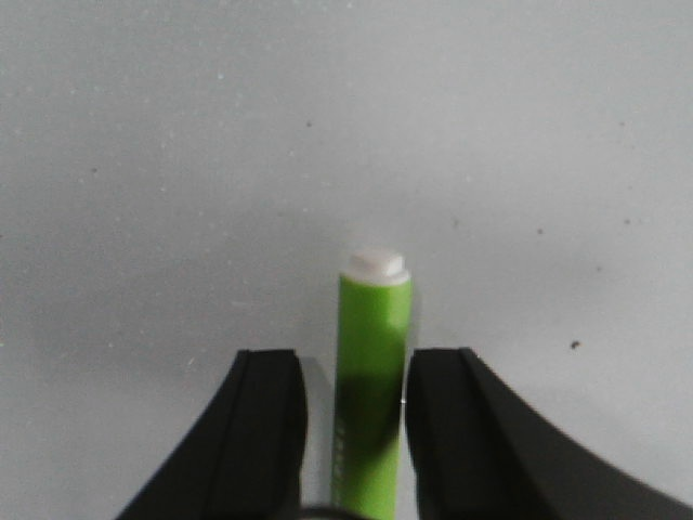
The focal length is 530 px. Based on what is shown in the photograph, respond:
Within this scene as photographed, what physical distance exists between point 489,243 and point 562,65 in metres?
0.042

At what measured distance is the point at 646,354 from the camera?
13.0 cm

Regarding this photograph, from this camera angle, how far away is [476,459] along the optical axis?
82mm

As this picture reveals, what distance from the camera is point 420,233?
12.3 centimetres

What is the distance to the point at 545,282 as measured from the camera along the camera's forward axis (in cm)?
12.6

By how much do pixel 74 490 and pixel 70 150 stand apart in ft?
0.271

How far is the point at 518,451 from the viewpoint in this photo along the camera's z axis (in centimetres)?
7.7

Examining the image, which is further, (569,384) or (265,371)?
(569,384)

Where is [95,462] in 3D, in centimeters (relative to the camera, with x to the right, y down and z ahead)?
(-6.0, 5.2, 13.1)

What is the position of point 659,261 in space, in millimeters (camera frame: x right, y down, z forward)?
(74, 3, 126)

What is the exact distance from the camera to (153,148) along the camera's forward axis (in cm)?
11.8

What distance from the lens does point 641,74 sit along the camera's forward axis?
0.389 ft

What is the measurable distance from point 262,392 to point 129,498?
6.5 centimetres

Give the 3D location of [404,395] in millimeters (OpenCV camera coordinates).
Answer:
(14, 34, 121)

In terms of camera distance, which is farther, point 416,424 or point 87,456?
point 87,456

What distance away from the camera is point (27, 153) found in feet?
0.387

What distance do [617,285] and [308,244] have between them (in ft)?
0.241

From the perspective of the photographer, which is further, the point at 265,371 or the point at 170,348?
the point at 170,348

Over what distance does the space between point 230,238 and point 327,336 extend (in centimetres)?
3.2

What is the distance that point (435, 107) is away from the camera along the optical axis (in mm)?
119

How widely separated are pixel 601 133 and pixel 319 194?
0.212 ft
